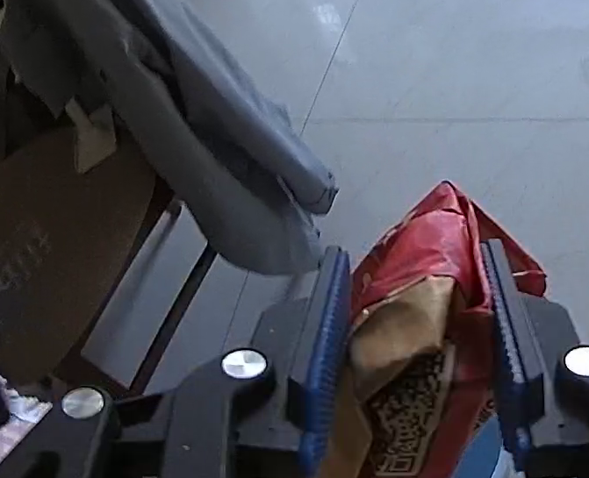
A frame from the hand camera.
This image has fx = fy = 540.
the spot at pixel (558, 71) camera distance = 96 cm
closest to lens, the spot at pixel (298, 2) or the spot at pixel (217, 347) = The spot at pixel (217, 347)
greater camera distance (the spot at pixel (462, 412), the spot at pixel (473, 102)) = The spot at pixel (473, 102)
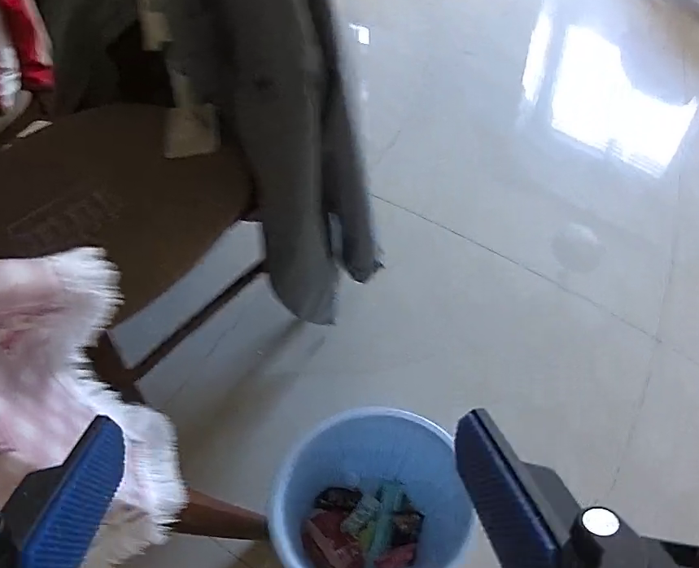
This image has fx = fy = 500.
the spot at pixel (281, 430) camera distance = 84 cm
closest to lens, the spot at pixel (567, 43) or the spot at pixel (369, 166) = The spot at pixel (369, 166)
greater camera distance (the spot at pixel (670, 156), the spot at pixel (543, 367)) = The spot at pixel (670, 156)
